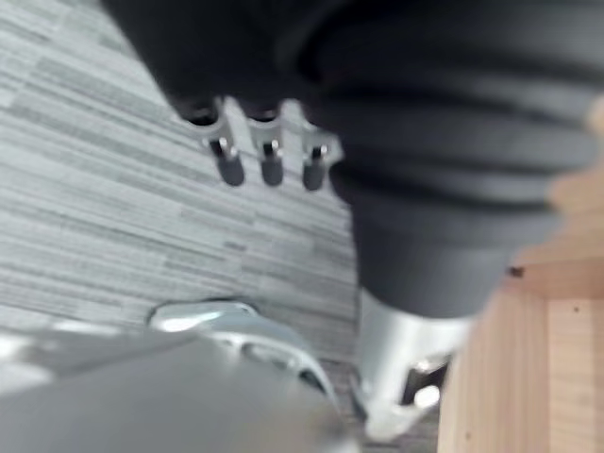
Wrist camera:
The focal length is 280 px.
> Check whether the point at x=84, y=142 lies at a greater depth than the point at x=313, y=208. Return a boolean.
false
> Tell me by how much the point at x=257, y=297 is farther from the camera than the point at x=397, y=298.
roughly 52.0 centimetres
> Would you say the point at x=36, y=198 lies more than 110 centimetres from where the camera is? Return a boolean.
false
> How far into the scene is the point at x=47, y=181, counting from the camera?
roughly 49.4 centimetres
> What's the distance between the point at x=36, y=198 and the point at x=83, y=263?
roughly 13.4 centimetres
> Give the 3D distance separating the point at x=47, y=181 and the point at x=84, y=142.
roughly 9.2 centimetres
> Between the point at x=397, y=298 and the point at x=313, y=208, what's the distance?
roughly 61.5 centimetres
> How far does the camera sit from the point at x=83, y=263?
roughly 49.4 centimetres
